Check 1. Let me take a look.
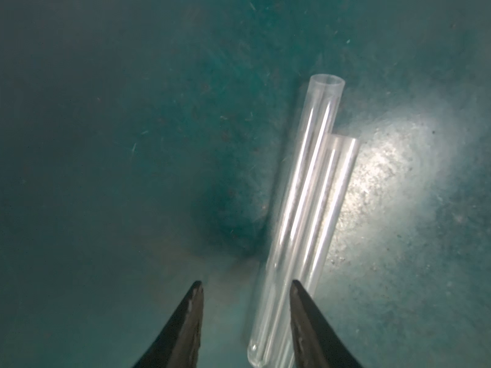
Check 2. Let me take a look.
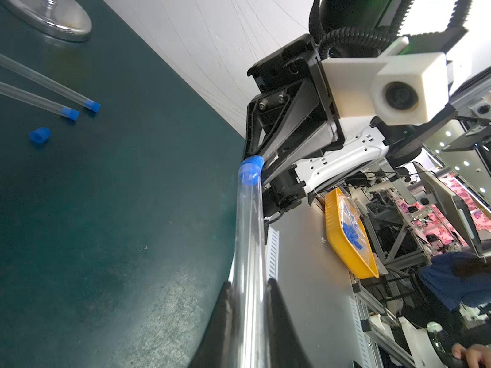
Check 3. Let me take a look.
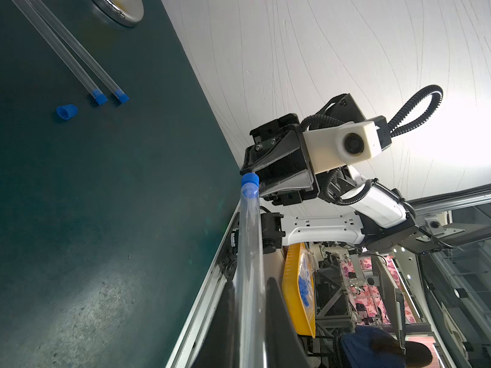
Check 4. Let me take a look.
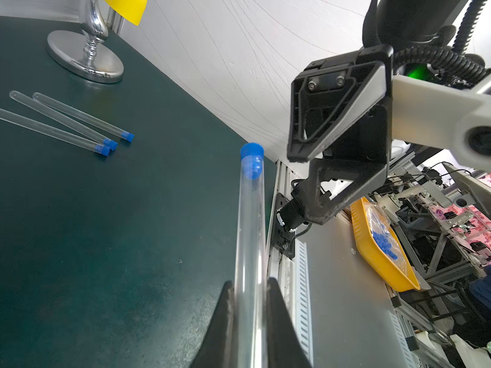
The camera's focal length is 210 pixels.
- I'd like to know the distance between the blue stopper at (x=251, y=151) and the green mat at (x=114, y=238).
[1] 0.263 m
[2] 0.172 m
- 1
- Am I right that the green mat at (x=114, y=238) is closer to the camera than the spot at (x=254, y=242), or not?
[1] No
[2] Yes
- 1
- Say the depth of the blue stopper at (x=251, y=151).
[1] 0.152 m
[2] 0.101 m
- 1
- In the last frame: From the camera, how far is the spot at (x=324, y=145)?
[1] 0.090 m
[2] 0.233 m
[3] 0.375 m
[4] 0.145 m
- 4
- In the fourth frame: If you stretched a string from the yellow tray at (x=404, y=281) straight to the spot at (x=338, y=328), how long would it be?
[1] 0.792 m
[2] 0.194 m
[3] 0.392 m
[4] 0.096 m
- 3
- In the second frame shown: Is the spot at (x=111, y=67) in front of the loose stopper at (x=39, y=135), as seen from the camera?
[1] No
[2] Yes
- 1
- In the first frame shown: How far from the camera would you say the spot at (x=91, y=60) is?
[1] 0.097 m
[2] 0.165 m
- 1
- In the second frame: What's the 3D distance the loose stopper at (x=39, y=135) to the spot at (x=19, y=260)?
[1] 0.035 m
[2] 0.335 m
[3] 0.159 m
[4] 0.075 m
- 3
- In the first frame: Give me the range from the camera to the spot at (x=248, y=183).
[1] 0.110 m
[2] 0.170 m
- 1
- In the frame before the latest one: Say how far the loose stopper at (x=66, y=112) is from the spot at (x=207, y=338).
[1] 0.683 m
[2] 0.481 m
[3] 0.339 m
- 3
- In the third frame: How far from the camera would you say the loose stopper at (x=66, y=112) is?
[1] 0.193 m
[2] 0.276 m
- 2
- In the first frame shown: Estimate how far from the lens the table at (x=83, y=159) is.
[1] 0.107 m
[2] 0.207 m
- 1
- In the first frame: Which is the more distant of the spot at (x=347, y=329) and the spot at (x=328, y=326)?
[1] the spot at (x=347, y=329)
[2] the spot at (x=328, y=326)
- 1
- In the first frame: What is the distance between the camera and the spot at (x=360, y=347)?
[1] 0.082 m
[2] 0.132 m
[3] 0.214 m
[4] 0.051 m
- 2
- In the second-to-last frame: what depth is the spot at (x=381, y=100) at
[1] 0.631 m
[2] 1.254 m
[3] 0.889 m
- 1
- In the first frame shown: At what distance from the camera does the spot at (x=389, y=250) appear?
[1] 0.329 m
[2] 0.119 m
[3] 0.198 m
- 2
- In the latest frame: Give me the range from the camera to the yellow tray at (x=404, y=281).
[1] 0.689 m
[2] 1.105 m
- 1
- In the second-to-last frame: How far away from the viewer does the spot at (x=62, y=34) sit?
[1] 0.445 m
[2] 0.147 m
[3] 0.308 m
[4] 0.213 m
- 3
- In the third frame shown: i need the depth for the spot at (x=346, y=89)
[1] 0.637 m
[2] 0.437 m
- 1
